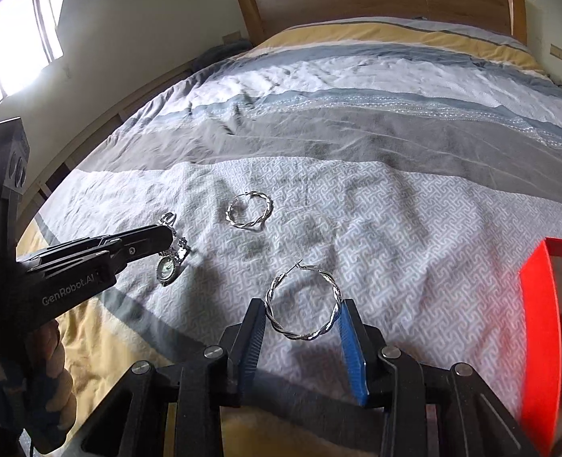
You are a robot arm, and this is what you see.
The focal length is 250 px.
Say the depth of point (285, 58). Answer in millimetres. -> approximately 776 mm
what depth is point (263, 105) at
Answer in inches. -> approximately 16.0 in
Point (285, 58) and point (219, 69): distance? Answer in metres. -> approximately 0.403 m
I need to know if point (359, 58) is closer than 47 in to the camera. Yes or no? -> yes
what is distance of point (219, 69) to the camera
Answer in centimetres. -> approximately 99.5 cm
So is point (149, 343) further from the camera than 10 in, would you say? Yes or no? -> no
